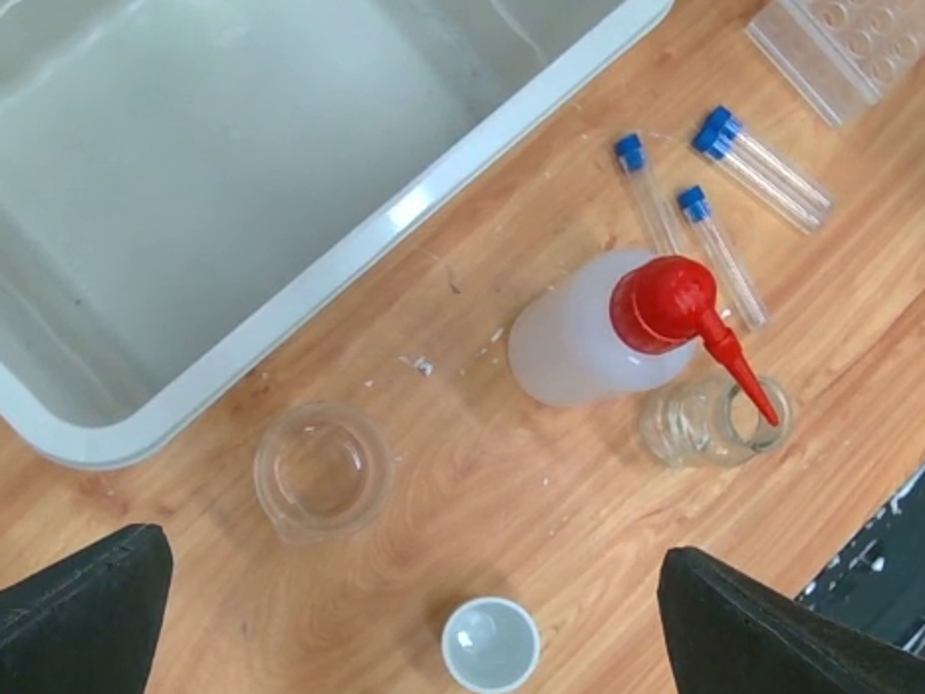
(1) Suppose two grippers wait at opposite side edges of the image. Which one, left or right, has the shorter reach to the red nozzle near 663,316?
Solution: Right
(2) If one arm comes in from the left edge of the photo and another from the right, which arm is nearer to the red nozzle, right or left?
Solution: Right
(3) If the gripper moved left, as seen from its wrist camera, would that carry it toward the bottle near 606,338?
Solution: No
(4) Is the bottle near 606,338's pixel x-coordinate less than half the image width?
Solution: No
